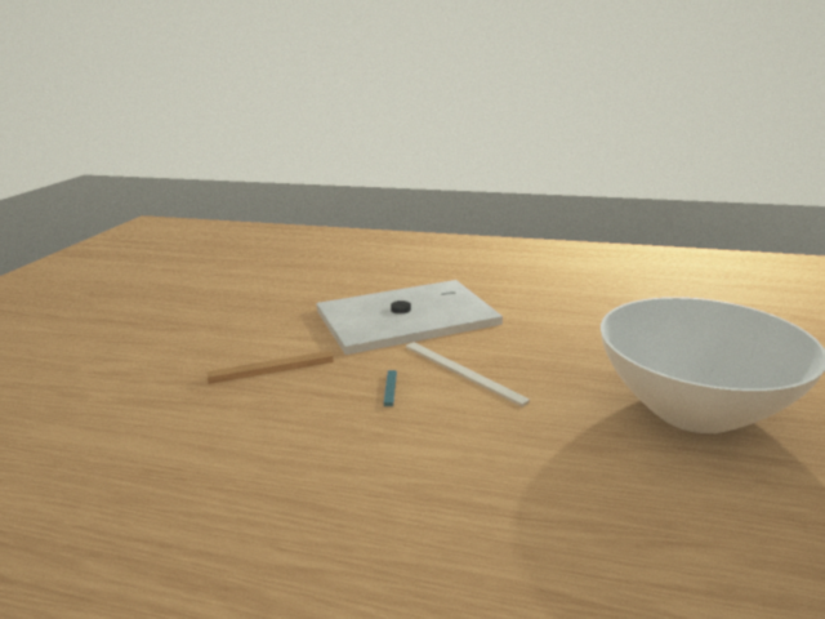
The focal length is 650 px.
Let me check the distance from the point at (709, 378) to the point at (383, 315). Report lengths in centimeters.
37
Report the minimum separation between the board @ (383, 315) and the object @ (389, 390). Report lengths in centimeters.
6
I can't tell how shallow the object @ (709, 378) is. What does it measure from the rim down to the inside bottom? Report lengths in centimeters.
7
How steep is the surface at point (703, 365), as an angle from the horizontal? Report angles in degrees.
46
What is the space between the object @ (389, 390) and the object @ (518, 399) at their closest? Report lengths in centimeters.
5
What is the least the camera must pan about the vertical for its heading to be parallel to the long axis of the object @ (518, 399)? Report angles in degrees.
41
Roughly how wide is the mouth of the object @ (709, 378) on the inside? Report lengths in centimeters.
18
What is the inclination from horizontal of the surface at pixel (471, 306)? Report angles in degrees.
0
